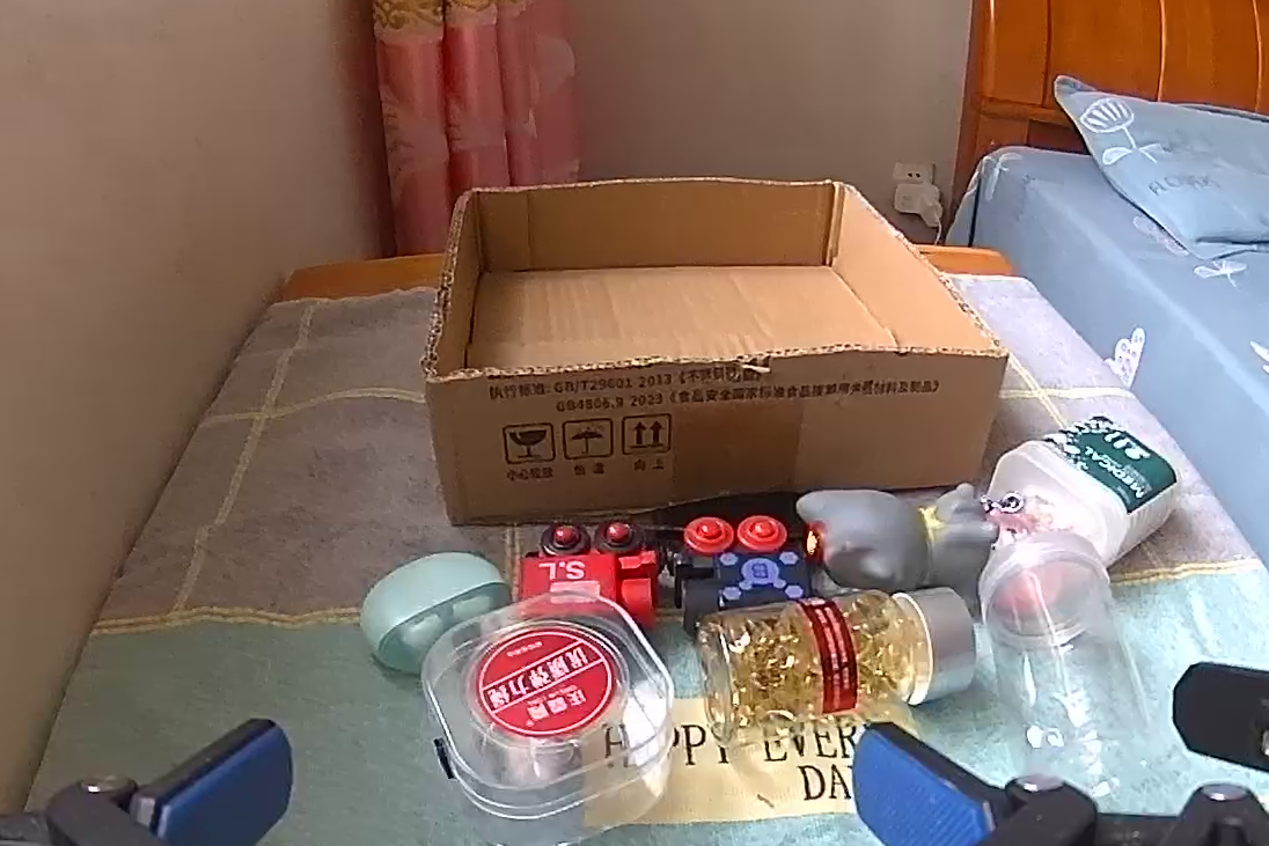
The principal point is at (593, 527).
Query: Where is the red label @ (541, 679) located with respect to the camera? Answer as x, y, z in millimetres, with axes x forward, y right, z up.
Result: (270, -10, -49)
